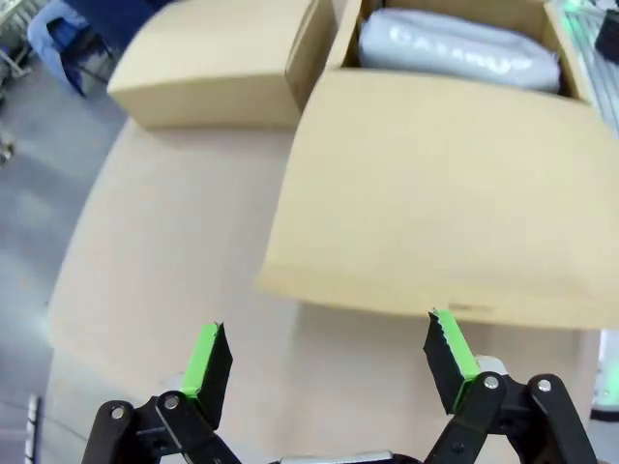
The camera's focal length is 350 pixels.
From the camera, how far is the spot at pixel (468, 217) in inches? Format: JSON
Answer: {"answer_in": 7.3}
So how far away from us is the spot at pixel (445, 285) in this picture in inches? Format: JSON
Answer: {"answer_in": 6.8}
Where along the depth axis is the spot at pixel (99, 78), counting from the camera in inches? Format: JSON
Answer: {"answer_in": 62.9}
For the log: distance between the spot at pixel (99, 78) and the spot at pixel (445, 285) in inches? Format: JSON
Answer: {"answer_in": 83.4}
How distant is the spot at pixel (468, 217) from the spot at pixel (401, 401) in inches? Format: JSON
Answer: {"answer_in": 6.2}
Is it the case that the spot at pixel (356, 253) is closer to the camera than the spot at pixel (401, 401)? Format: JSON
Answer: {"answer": true}
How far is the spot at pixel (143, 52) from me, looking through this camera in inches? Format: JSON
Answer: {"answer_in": 13.9}
